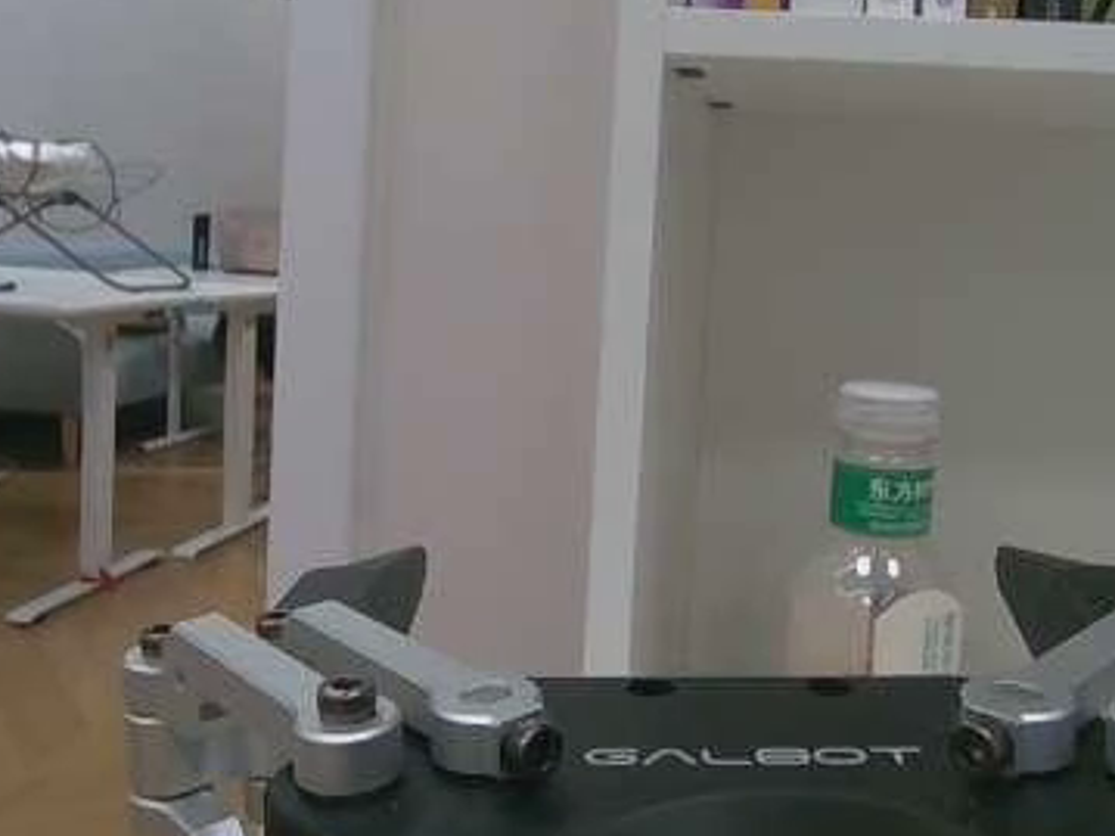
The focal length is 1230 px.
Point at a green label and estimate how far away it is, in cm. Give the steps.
Position in the image: (877, 505)
Edges: (834, 496), (930, 505)
Size in pixels = √((930 − 834)² + (505 − 496)²) = 96 px
Real size ≈ 3.7 cm
Distance from the camera = focal length × real size / size in pixels = 1230 × 3.7 / 96 = 47.4 cm
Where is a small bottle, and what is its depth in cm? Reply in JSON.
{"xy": [871, 607], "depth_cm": 46.7}
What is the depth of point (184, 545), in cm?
346.6
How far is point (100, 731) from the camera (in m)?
2.247
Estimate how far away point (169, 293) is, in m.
3.304
